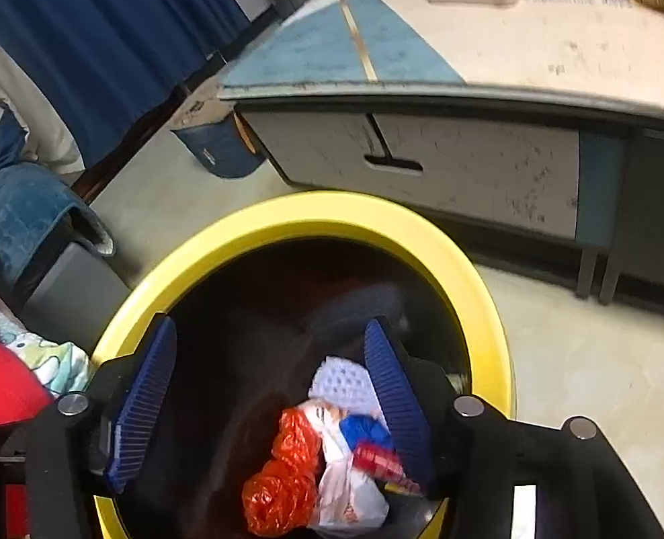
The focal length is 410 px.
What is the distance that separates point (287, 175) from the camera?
0.854 meters

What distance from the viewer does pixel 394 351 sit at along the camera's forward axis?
0.105 metres

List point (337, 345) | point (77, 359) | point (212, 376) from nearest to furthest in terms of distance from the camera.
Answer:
1. point (77, 359)
2. point (212, 376)
3. point (337, 345)

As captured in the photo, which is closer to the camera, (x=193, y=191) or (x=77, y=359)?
(x=77, y=359)

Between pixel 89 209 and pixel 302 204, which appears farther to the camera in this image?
pixel 89 209

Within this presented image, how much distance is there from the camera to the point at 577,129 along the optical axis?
36.6 cm

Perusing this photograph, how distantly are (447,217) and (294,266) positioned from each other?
437mm

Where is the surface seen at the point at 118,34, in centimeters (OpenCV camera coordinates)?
(-97.9, -109.6, 151.4)

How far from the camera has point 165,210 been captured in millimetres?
1383

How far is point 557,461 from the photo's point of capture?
0.073 metres

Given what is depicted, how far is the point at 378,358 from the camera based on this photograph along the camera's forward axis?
0.114 meters

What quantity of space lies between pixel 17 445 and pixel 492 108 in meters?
0.480

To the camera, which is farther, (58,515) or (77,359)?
(77,359)

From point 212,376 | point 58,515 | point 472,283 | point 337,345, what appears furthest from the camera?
point 337,345

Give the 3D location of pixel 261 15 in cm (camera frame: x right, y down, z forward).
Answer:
(-37.0, -147.1, 204.4)

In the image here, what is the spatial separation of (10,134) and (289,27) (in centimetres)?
124.3

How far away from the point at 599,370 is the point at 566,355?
0.218 ft

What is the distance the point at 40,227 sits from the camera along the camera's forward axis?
82.6cm

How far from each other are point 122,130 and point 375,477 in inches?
76.02

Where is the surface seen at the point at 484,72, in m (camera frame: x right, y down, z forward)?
(0.180, -0.214, 0.407)

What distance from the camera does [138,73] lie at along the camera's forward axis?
1.657m

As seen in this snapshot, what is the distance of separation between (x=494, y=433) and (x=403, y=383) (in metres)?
0.027

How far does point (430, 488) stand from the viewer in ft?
0.244
